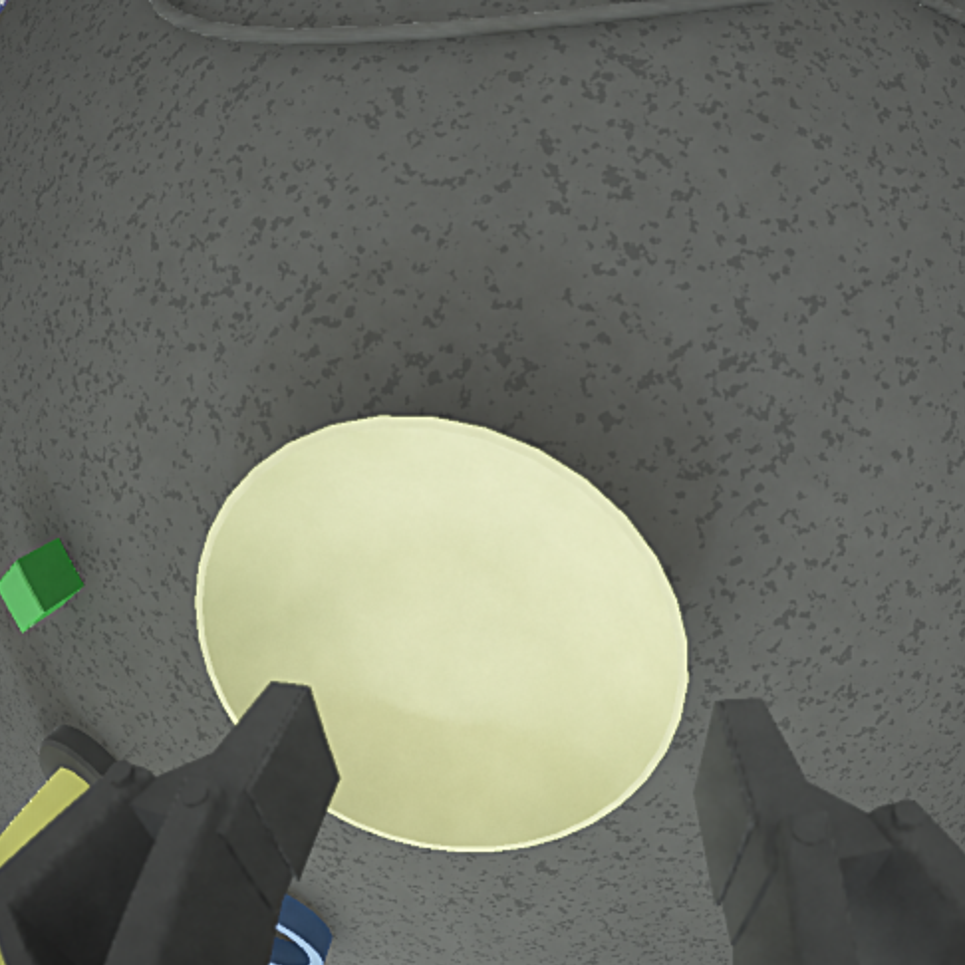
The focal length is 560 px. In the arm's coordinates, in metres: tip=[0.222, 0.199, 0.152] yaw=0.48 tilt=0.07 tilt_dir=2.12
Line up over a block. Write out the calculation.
Block: pixel (38, 584)
Spot straight below the gripper: (541, 543)
Gap right in the picture: about -0.238 m
Gap up in the picture: about -0.020 m
Picture right, in the arm's axes = (cos(yaw), sin(yaw)) = (cos(0.48), sin(0.48)) = (0.887, 0.462)
Picture up, in the arm's axes = (-sin(yaw), cos(yaw)) = (-0.462, 0.887)
Move = gap right * picture right + gap up * picture up = -0.238 * (0.887, 0.462) + (-0.020) * (-0.462, 0.887) = (-0.202, -0.128) m
Goal = tip + move = (0.222, 0.199) + (-0.202, -0.128) = (0.020, 0.071) m
Length of the move = sqrt((-0.202)^2 + (-0.128)^2) = 0.239 m
Lined up before the move (within 0.02 m)? 0.239 >= 0.02, so no
